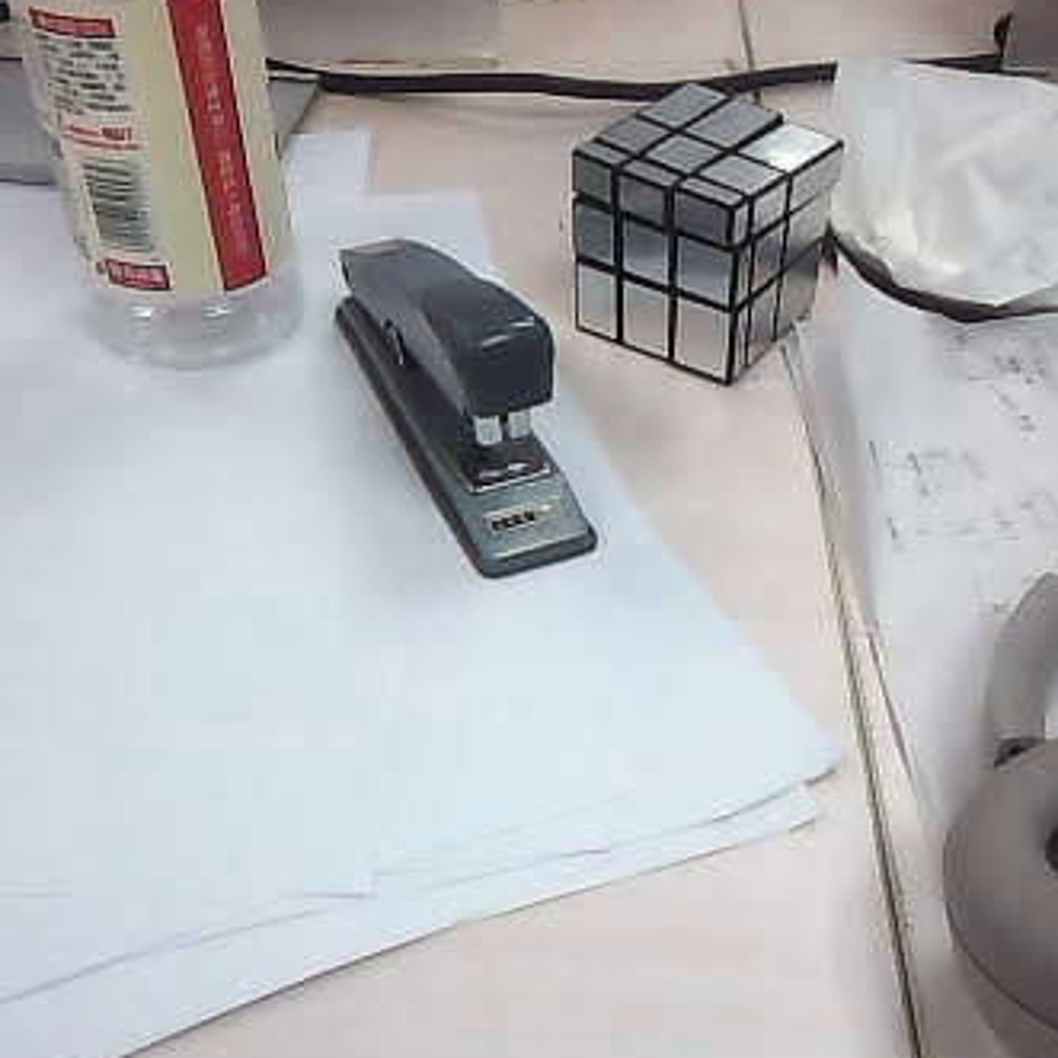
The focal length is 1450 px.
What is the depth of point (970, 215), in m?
0.46
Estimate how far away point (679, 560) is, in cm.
38.4
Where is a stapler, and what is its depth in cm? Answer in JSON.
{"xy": [458, 401], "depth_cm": 37.5}
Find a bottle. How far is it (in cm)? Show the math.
Position in the image: (158, 129)
Edges: (55, 158), (276, 121)
Size in the image = √((276 - 55)² + (158 - 121)²) = 224 px
Actual size ≈ 6.0 cm
Depth = focal length · actual size / size in the image = 1450 · 6.0 / 224 = 38.8 cm
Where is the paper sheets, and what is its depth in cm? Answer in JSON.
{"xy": [71, 733], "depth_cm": 33.6}
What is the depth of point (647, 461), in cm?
41.5
